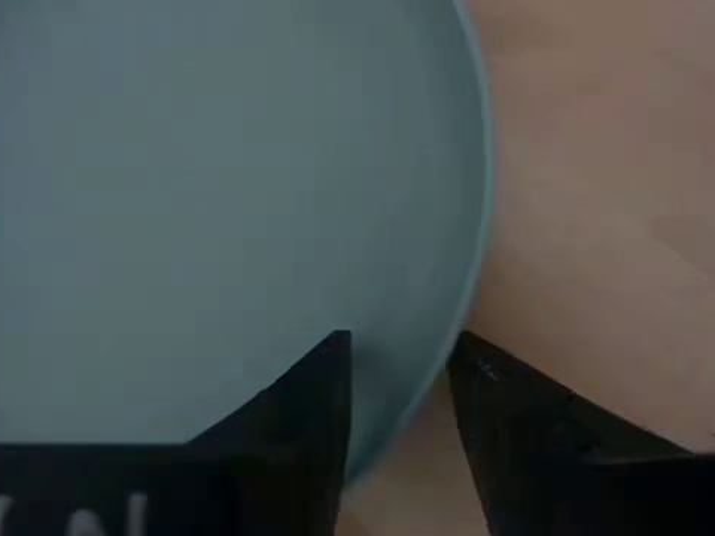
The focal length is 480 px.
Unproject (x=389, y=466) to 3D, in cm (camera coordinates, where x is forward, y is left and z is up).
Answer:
(10.8, -0.7, -4.5)

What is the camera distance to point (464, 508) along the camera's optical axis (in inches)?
4.09

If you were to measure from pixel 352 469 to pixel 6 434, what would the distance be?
0.307 ft

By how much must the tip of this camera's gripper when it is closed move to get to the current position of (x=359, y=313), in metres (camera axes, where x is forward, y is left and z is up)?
(0.003, 0.011, 0.010)

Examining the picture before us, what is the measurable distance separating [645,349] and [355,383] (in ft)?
0.208

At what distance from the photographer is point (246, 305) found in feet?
0.389

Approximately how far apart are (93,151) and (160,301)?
0.048 metres

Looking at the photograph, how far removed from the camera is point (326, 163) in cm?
11.9

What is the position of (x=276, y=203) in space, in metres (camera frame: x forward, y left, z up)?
(0.120, 0.020, 0.016)

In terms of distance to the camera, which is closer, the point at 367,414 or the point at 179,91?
the point at 367,414

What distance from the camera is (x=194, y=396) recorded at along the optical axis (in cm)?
11.8

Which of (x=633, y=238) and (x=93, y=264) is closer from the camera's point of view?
(x=633, y=238)

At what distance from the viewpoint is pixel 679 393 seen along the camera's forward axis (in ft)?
0.327

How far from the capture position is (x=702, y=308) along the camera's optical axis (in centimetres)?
10.1

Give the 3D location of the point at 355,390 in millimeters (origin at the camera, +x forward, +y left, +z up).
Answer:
(108, 1, -28)

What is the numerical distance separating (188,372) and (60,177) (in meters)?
0.067

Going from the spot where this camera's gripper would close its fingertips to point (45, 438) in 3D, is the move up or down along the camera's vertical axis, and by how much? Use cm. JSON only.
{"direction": "down", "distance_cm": 2.4}

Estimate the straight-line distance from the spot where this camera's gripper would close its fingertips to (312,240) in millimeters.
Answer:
36

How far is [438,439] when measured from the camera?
0.107 metres

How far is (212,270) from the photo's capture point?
12.2cm

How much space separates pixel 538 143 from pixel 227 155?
0.253ft

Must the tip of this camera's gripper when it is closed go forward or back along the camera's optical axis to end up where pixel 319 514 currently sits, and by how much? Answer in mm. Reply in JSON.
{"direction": "back", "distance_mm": 41}

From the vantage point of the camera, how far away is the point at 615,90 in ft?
0.366

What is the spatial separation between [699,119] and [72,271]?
0.523 ft
